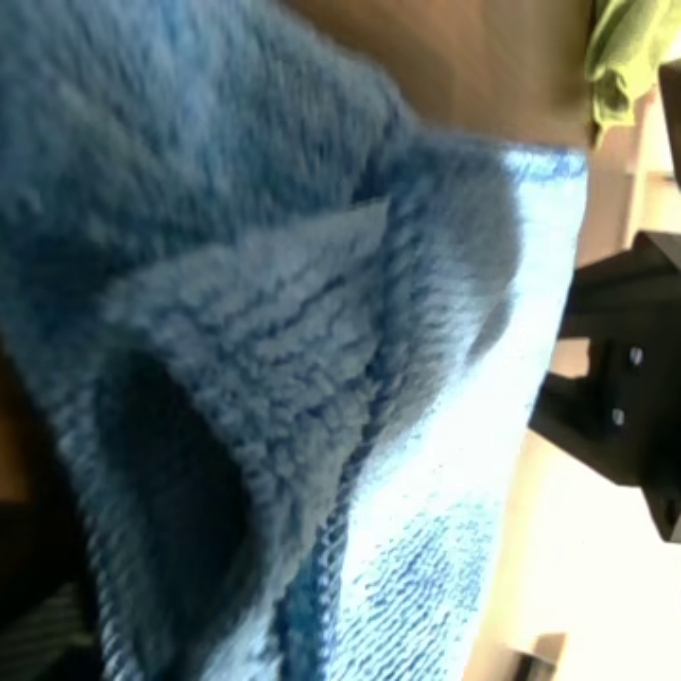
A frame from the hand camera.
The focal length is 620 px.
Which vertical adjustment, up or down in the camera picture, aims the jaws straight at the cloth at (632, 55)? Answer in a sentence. In the gripper's camera frame, the direction toward the cloth at (632, 55) is up.
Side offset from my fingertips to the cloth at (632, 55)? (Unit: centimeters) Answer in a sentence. The off-center distance of the cloth at (632, 55) from the gripper centerline is 14.9 centimetres to the right.
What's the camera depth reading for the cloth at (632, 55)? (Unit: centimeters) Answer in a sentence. The z-distance from the camera to the cloth at (632, 55) is 40.6 centimetres.
